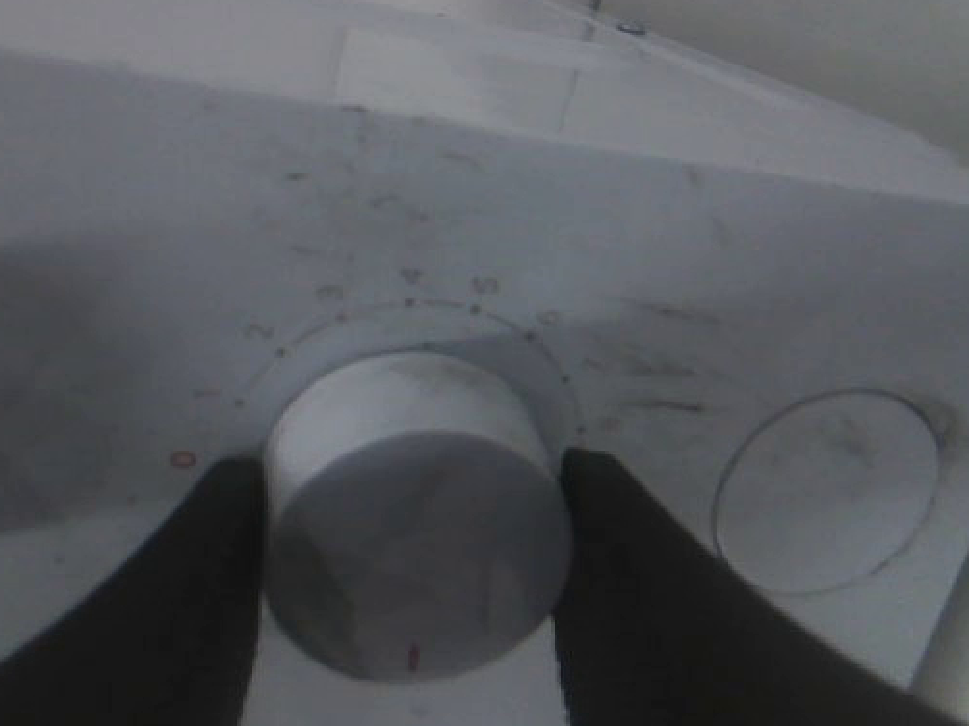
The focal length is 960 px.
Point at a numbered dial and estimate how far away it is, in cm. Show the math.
Location: (415, 430)
Edges: (418, 351), (418, 678)
Span in pixels = 678 - 351 = 327 px
Real span ~ 3.8 cm
Distance = focal length * real span / span in pixels = 960 * 3.8 / 327 = 11.2 cm
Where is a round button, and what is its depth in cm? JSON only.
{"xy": [840, 495], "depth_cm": 14.0}
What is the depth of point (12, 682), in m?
0.070
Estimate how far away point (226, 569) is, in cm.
9.6
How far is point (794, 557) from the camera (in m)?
0.143
